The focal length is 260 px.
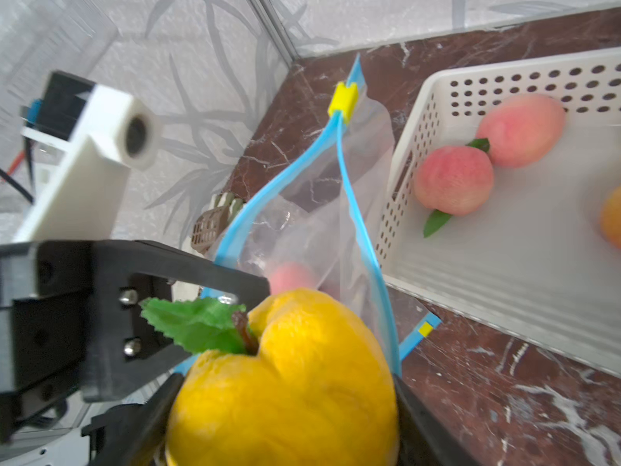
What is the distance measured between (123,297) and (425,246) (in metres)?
0.333

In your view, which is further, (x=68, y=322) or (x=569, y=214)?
(x=569, y=214)

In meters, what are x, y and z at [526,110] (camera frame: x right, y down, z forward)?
(0.219, -0.118, 0.297)

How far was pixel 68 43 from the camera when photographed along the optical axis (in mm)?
385

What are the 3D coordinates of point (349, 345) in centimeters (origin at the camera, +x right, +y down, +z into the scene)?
(1.1, 3.0, 7.6)

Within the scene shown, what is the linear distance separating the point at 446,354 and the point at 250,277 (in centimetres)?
26.8

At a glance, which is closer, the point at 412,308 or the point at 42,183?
the point at 42,183

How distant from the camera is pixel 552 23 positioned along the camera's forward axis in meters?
0.397

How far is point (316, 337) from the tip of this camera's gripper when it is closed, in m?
0.034

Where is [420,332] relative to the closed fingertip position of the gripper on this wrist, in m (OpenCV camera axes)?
(0.135, 0.056, 0.223)

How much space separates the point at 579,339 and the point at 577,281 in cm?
5.0

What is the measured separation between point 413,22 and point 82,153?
598mm

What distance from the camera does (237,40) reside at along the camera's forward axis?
59.6 cm

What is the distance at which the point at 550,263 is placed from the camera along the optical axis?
293 millimetres

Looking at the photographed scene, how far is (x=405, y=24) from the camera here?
1.716ft

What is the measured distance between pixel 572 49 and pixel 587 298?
297mm

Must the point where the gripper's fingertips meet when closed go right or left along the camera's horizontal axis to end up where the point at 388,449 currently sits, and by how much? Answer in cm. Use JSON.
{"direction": "right", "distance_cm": 3.1}

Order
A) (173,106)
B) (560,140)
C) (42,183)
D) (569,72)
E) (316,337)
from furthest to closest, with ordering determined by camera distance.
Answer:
(173,106) → (560,140) → (569,72) → (42,183) → (316,337)

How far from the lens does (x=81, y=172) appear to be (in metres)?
0.114

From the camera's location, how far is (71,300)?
3.91 inches

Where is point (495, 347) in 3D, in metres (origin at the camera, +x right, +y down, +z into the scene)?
(0.185, 0.108, 0.287)

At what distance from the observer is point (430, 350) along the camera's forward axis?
1.015ft

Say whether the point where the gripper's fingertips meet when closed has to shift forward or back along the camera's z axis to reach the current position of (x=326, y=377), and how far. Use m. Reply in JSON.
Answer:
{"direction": "back", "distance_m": 0.024}

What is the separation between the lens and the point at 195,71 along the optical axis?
54.8 cm

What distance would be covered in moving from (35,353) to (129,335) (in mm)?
30

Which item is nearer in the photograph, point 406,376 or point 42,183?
point 42,183

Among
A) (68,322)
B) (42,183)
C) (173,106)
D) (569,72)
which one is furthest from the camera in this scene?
(173,106)
